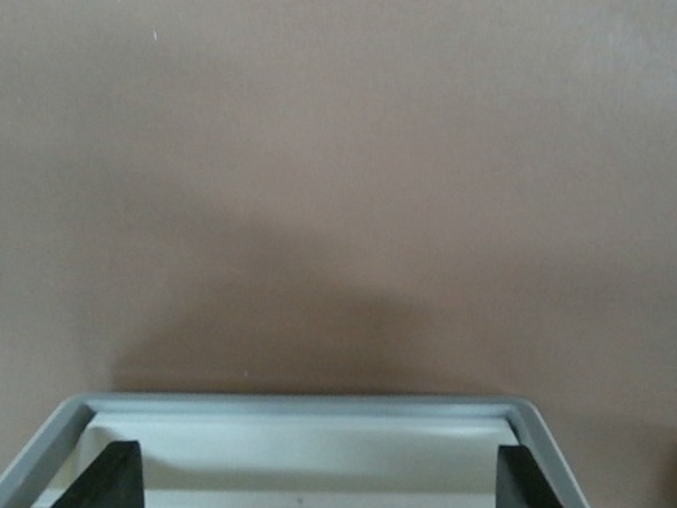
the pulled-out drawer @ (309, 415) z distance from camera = 362 millimetres
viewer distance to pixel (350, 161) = 330 millimetres
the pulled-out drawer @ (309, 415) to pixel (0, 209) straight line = 216 millimetres
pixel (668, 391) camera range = 361 millimetres
